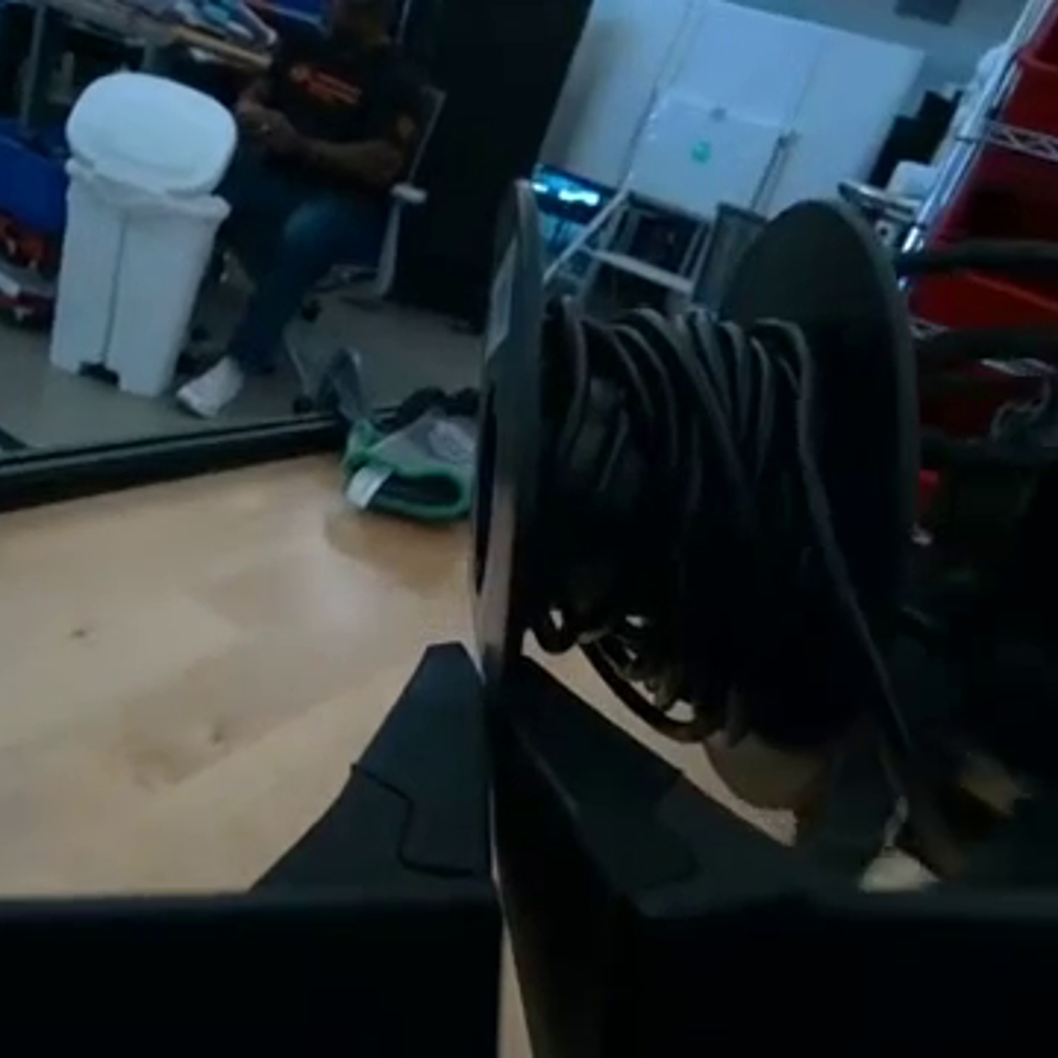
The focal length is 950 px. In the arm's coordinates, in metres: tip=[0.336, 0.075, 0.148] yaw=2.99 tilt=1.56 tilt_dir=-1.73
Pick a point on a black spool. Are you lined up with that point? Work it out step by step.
Black spool: pixel (727, 474)
Spot straight below the gripper: (496, 702)
Error right in the picture: about 0.017 m
Error up in the picture: about 0.009 m
Picture right, in the arm's axes = (cos(yaw), sin(yaw)) = (cos(2.99), sin(2.99)) = (-0.989, 0.151)
Picture up, in the arm's axes = (-sin(yaw), cos(yaw)) = (-0.151, -0.989)
Move = error right * picture right + error up * picture up = 0.017 * (-0.989, 0.151) + 0.009 * (-0.151, -0.989) = (-0.018, -0.006) m
Target = tip + move = (0.336, 0.075) + (-0.018, -0.006) = (0.318, 0.069) m
Length of the move = sqrt((-0.018)^2 + (-0.006)^2) = 0.019 m
Lined up (within 0.02 m)? 0.019 < 0.02, so yes
